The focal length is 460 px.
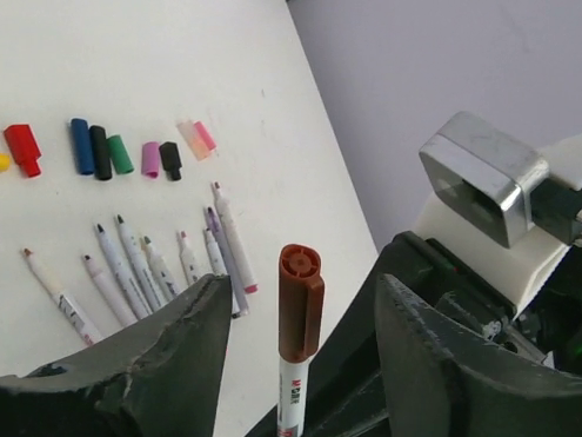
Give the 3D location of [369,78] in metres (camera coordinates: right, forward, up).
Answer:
(0.124, 0.726, 0.220)

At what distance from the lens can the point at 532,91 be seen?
0.606 m

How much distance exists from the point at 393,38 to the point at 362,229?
0.294 metres

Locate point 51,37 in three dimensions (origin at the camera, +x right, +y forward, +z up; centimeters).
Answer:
(-18.7, 36.3, 14.1)

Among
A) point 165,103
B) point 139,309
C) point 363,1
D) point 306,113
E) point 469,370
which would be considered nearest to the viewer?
point 469,370

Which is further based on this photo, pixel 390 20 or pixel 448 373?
pixel 390 20

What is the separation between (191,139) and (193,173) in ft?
0.111

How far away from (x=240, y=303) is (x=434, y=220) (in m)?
0.254

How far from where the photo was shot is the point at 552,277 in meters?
0.222

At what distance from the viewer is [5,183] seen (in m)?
0.296

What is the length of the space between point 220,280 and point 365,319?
0.276 ft

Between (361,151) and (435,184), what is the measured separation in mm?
571

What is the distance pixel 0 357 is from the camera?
259 millimetres

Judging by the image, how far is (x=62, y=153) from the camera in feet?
1.104

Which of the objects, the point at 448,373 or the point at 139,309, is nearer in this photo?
the point at 448,373

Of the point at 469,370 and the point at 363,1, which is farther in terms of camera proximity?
the point at 363,1

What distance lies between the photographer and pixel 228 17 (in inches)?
23.29

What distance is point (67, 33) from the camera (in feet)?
1.238

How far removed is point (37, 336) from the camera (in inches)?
10.98

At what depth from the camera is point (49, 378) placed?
0.065 metres

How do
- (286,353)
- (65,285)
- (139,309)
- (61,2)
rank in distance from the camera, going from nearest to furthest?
(286,353) < (65,285) < (139,309) < (61,2)

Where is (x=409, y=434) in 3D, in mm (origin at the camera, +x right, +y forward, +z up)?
(27, 102, -49)
